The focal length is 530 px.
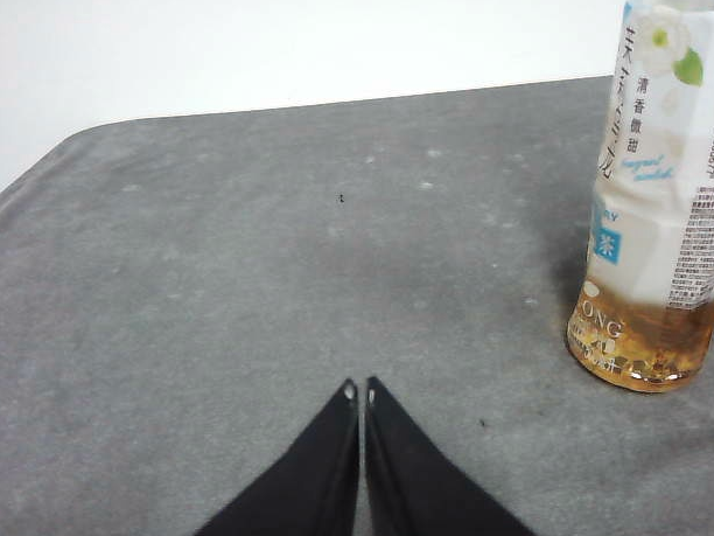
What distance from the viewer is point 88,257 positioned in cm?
44.9

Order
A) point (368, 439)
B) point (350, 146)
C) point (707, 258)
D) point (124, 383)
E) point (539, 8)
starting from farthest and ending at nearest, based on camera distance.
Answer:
1. point (539, 8)
2. point (350, 146)
3. point (124, 383)
4. point (707, 258)
5. point (368, 439)

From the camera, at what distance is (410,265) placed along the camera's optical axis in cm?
39.2

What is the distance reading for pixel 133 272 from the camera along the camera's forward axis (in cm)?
42.1

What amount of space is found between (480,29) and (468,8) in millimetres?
30

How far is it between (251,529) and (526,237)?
370 mm

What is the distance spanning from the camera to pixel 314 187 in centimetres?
51.8

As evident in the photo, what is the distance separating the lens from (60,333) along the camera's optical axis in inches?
14.37

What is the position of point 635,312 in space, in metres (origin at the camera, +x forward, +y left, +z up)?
(0.252, -0.133, -0.021)

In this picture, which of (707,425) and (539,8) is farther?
(539,8)

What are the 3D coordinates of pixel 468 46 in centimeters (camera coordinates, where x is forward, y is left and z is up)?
(68.5, -14.4, 28.6)

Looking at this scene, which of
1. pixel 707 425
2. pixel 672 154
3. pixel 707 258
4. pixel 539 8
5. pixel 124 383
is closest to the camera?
pixel 672 154

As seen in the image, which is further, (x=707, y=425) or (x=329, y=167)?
(x=329, y=167)

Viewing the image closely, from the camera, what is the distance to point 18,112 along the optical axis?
2.353 feet

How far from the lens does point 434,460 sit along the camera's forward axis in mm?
85

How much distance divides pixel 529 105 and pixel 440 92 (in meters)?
0.128

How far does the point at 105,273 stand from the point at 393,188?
0.259 m

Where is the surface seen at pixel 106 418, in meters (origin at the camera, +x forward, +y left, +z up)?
(0.296, 0.138, -0.083)

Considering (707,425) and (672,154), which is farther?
(707,425)

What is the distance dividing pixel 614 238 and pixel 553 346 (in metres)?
0.088

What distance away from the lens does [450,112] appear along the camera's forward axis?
66.0 cm

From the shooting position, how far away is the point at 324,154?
0.586 meters

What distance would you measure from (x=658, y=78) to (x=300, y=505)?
0.659 feet
